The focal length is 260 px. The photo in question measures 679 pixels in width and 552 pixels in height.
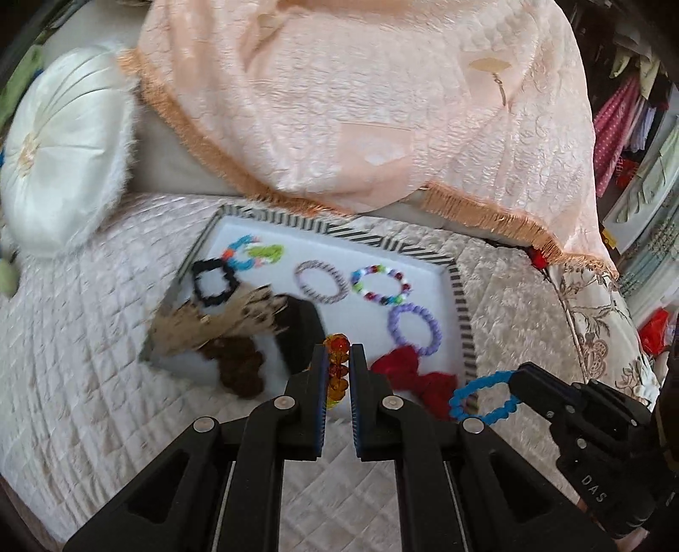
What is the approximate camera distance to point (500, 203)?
1.213ft

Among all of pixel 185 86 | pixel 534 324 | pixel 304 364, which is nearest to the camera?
pixel 304 364

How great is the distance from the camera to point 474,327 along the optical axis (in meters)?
0.321

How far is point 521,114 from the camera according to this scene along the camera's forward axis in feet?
0.893

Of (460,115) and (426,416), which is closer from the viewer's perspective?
(426,416)

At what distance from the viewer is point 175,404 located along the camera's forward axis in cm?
19.3

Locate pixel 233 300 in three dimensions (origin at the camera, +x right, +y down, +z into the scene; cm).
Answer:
(-8.9, 1.3, 20.6)

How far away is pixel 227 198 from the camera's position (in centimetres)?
40.0

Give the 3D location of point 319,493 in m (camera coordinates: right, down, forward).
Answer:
(-0.018, 0.182, 0.175)

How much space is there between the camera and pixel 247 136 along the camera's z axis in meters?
0.269

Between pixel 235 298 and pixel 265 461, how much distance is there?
171 mm

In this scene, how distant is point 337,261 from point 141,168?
0.407 metres

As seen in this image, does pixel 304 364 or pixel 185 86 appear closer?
pixel 304 364

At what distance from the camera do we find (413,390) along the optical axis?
23.6 centimetres

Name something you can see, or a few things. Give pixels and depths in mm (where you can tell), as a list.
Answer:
- red bow [416, 375]: 243 mm
- leopard-print scrunchie [238, 314]: 197 mm
- amber bead bracelet [337, 364]
- white tray [263, 237]: 330 mm
- quilted bed cover [85, 339]
- grey twisted ring [321, 282]

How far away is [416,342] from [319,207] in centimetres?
25.4

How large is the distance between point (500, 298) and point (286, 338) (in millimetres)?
337

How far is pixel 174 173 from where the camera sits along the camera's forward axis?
1.212 feet
